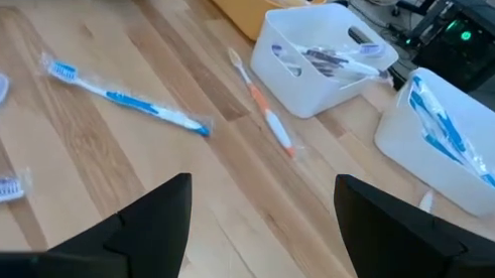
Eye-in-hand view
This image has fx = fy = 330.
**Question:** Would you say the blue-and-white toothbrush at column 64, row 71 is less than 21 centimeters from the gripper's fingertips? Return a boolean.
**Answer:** false

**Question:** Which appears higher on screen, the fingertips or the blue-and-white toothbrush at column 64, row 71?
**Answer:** the blue-and-white toothbrush at column 64, row 71

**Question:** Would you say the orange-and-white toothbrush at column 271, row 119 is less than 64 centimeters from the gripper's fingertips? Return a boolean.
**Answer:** true

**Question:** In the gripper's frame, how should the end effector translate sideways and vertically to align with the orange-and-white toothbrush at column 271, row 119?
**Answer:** 3.8 centimeters to the right, 7.7 centimeters down

